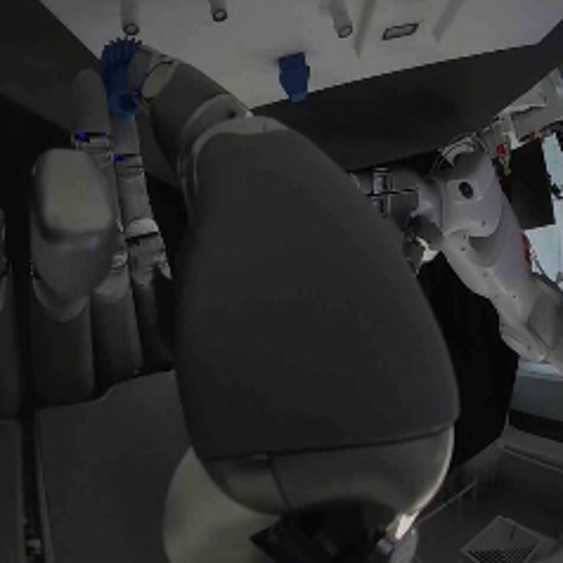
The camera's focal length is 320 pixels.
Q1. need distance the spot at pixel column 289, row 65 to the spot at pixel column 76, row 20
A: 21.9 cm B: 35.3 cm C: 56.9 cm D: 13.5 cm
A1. D

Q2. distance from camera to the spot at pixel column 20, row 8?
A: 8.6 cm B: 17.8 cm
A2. A

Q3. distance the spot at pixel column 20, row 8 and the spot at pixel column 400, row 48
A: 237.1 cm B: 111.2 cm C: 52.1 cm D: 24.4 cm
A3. D

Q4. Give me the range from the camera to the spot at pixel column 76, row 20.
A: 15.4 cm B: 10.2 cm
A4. B

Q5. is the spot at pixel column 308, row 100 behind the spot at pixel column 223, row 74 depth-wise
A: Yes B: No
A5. A

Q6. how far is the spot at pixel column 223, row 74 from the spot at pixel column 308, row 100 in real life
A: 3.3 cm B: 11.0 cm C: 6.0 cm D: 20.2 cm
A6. B

